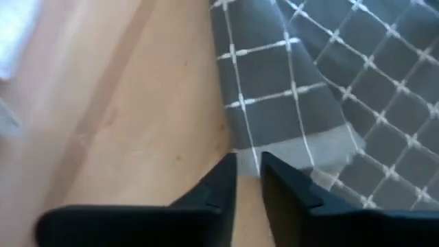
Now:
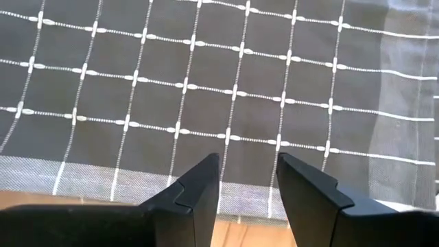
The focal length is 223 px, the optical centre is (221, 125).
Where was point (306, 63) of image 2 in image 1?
out of view
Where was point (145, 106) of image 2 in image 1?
hidden
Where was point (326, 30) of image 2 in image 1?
out of view
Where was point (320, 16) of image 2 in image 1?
out of view
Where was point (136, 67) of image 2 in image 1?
hidden
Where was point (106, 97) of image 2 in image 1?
hidden
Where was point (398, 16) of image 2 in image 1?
out of view
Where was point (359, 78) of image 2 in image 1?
out of view
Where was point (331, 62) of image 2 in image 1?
out of view
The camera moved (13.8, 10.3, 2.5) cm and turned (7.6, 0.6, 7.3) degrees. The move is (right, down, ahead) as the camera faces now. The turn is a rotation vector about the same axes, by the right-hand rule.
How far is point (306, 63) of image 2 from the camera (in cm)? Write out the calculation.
In image 1: out of view, so can't triangulate
Depth ≈ 16.0 cm
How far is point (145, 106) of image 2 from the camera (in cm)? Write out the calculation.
In image 1: hidden, so can't triangulate
Depth ≈ 15.1 cm
